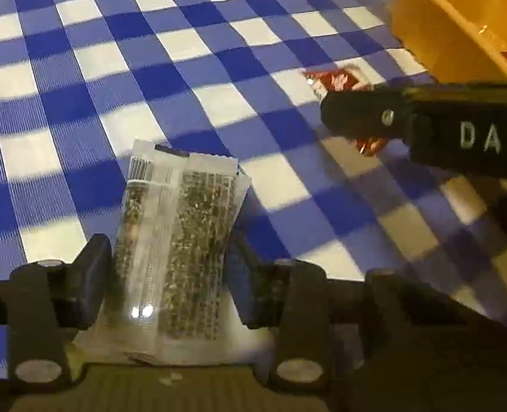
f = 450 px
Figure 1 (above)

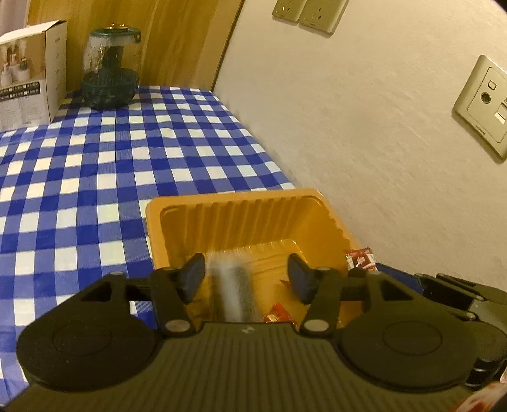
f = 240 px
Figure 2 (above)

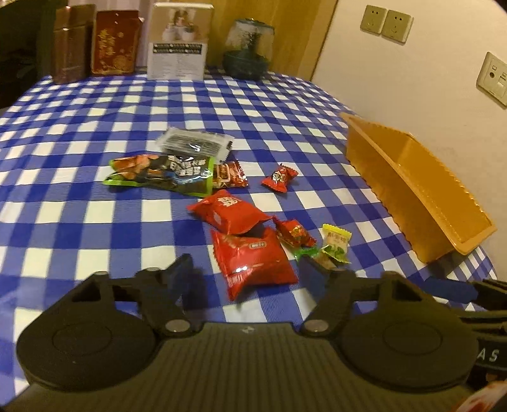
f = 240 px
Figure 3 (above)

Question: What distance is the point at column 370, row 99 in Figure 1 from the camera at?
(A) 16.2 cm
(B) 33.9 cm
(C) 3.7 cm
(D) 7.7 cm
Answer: A

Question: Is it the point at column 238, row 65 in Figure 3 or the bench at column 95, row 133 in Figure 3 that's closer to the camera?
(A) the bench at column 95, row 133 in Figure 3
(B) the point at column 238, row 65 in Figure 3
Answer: A

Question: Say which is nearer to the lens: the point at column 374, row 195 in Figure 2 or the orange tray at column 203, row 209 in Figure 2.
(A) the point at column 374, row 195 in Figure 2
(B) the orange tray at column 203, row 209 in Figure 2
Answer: B

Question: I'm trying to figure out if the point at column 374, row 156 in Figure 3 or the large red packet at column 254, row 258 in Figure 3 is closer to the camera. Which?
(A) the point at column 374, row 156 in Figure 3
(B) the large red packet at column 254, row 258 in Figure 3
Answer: B

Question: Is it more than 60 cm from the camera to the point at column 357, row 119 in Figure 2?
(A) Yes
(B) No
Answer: B

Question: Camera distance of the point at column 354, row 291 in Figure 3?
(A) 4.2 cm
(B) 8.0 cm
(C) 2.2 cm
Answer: B

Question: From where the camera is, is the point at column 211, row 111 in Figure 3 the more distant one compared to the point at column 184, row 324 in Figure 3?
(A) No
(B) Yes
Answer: B

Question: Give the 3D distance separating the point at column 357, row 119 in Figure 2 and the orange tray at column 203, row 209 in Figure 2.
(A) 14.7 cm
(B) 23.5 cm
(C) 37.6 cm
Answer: B

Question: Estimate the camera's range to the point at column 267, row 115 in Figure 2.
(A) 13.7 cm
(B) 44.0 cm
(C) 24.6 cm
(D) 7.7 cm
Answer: B

